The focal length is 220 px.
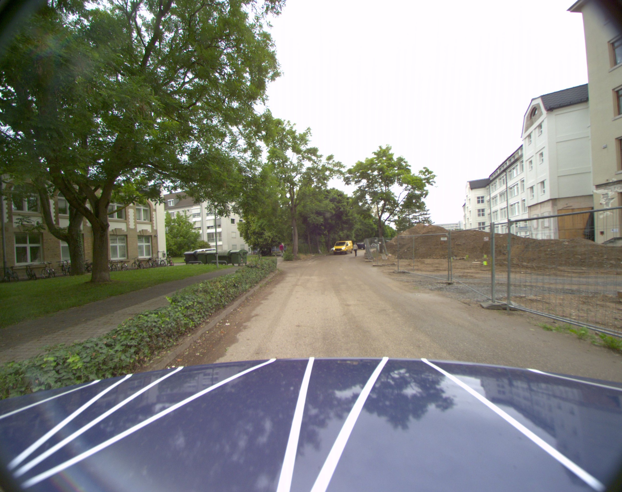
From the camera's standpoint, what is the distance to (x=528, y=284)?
27.0 feet

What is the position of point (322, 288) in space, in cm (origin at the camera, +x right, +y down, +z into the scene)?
(40, 161, 875)

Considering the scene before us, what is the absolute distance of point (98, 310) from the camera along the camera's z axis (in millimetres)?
5837

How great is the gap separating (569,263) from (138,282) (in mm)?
21916

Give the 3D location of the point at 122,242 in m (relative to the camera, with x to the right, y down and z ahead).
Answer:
(-17.83, -0.53, 20.50)

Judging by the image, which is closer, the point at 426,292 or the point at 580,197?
the point at 426,292

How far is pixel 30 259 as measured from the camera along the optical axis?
17646mm

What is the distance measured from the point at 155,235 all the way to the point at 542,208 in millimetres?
48682

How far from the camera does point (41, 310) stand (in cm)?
607

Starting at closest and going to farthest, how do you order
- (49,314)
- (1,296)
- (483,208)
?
(49,314), (1,296), (483,208)

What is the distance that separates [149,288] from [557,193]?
42.3m

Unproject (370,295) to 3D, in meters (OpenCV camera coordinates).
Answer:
(2.02, 1.61, 7.52)

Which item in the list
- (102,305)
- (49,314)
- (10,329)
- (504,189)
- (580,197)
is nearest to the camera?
(10,329)

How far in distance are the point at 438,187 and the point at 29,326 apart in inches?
998

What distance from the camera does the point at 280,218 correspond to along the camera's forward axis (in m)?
21.6

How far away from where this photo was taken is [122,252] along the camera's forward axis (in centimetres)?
2050

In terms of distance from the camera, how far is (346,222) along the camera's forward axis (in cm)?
3565

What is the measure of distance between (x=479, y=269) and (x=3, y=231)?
1165 inches

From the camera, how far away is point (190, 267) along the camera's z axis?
18523 millimetres

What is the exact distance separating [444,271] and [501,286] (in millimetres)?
4018

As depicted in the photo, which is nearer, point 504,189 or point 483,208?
point 504,189

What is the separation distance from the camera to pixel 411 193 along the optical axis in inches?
751

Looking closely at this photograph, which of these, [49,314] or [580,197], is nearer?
[49,314]
